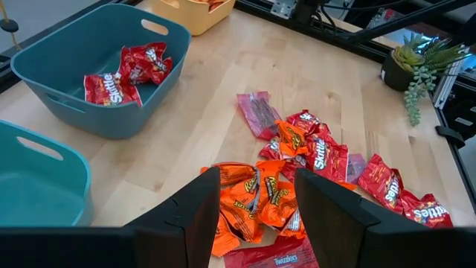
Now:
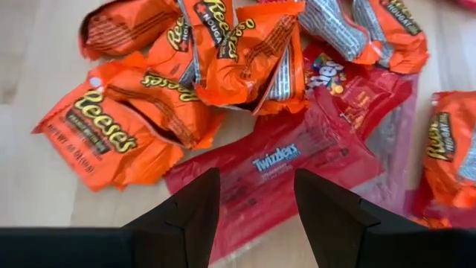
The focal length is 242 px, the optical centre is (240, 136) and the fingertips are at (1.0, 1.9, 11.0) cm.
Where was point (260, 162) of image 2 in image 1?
[277, 260]
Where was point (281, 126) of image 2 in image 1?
[290, 244]
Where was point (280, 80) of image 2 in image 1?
[294, 220]
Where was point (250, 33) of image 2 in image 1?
[285, 196]
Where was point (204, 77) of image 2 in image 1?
[259, 209]
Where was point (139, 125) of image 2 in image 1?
[223, 223]
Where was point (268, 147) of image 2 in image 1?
[283, 253]
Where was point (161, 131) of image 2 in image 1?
[233, 229]
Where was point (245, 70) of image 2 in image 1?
[280, 211]
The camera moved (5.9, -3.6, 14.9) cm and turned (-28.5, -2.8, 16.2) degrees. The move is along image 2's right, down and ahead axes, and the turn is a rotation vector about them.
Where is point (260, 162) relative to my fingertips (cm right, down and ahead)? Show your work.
In image 1: (277, 260)
Lens distortion: small
With the camera's turn undone = (277, 260) rotated by (28.5, 2.8, -16.2) degrees = (299, 117)
Parallax in y = 117 - 162 = -45 px
Pixels from centre = 117 - 136 = -19 px
Depth = (focal length * move down - pixels from centre * move ahead) / parallax = (242 * (-3.6) - (-19) * 14.9) / (-45) = (-871.2 - (-283.1)) / (-45) = -588.1 / (-45) = 13.1 cm
Right of the camera = (x - centre x) * depth / focal length = (260 - 240) * 13.1 / 242 = 1.1 cm
Down from the camera = (y - centre y) * depth / focal length = (162 - 136) * 13.1 / 242 = 1.4 cm
From the fingertips = (right, down, depth) - fingertips = (1.1, 1.4, 13.1) - (1.0, 1.9, 11.0) = (0.1, -0.5, 2.1) cm
Between the fingers? no
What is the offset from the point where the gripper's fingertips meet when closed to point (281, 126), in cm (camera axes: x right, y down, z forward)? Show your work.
In image 1: (290, 244)
Lens distortion: small
With the camera's turn undone = (290, 244) rotated by (28.5, 2.8, -16.2) degrees = (309, 101)
Parallax in x = 309 - 281 = 28 px
Pixels from centre = 309 - 240 = 69 px
Depth = (focal length * move right - pixels from centre * move ahead) / parallax = (242 * 5.9 - 69 * 14.9) / 28 = (1427.8 - 1028.1) / 28 = 399.7 / 28 = 14.3 cm
Right of the camera = (x - centre x) * depth / focal length = (281 - 240) * 14.3 / 242 = 2.4 cm
Down from the camera = (y - centre y) * depth / focal length = (126 - 136) * 14.3 / 242 = -0.6 cm
From the fingertips = (right, down, depth) - fingertips = (2.4, -0.6, 14.3) - (1.0, 1.9, 11.0) = (1.4, -2.5, 3.3) cm
Between the fingers? no
